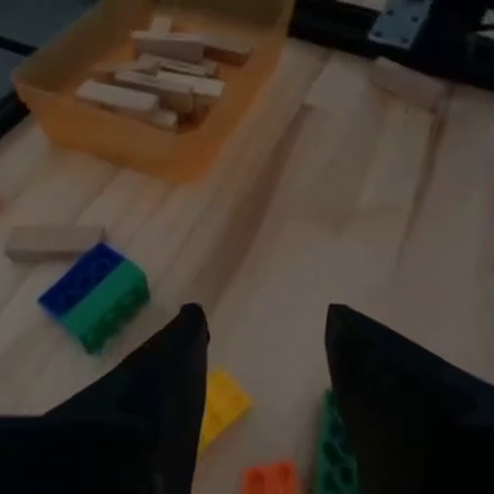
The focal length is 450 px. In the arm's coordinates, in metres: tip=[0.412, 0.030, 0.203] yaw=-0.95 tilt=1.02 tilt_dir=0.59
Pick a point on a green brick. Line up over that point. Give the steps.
Green brick: at (93, 321)
Where the gripper would land: (231, 490)
Gap right in the picture ≈ -0.093 m
Gap up in the picture ≈ 0.092 m
Picture right, in the arm's axes = (cos(yaw), sin(yaw)) = (cos(-0.95), sin(-0.95)) = (0.582, -0.813)
Picture up, in the arm's axes = (-sin(yaw), cos(yaw)) = (0.813, 0.582)
Move = gap right * picture right + gap up * picture up = -0.093 * (0.582, -0.813) + 0.092 * (0.813, 0.582) = (0.021, 0.129) m
Goal = tip + move = (0.412, 0.030) + (0.021, 0.129) = (0.433, 0.159) m
Distance to move = sqrt(0.021^2 + 0.129^2) = 0.131 m
Lined up before moving (within 0.02 m)? 0.131 >= 0.02, so no
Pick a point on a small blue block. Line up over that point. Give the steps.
Small blue block: at (99, 261)
Where the gripper would land: (231, 490)
Gap right in the picture ≈ -0.100 m
Gap up in the picture ≈ 0.146 m
Picture right, in the arm's axes = (cos(yaw), sin(yaw)) = (cos(-0.95), sin(-0.95)) = (0.582, -0.813)
Picture up, in the arm's axes = (-sin(yaw), cos(yaw)) = (0.813, 0.582)
Move = gap right * picture right + gap up * picture up = -0.100 * (0.582, -0.813) + 0.146 * (0.813, 0.582) = (0.060, 0.166) m
Goal = tip + move = (0.412, 0.030) + (0.060, 0.166) = (0.472, 0.196) m
Distance to move = sqrt(0.060^2 + 0.166^2) = 0.177 m
Lined up before moving (within 0.02 m)? 0.177 >= 0.02, so no
